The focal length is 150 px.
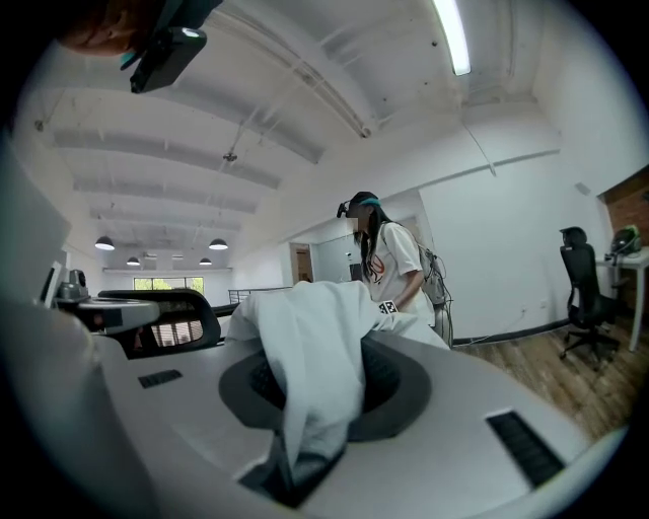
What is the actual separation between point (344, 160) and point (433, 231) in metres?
2.026

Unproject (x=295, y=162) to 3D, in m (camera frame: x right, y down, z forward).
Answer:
(-0.760, -2.150, 3.207)

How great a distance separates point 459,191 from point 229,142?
392.0 cm

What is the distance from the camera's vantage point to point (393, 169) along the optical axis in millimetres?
2073

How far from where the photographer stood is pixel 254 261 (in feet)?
17.704

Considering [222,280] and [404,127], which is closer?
[404,127]

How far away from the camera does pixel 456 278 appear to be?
170.2cm

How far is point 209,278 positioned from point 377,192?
7459 mm

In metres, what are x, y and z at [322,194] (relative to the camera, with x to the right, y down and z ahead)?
(-0.110, -1.263, 3.039)

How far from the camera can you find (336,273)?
530.9 cm

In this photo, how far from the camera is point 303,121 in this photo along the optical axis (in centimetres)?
210.4

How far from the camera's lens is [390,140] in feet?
6.702

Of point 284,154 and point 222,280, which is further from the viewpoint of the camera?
point 222,280

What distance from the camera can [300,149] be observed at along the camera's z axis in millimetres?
2676

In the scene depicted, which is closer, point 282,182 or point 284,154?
point 284,154

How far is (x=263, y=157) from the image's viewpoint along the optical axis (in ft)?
9.438

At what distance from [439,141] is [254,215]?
5311 millimetres
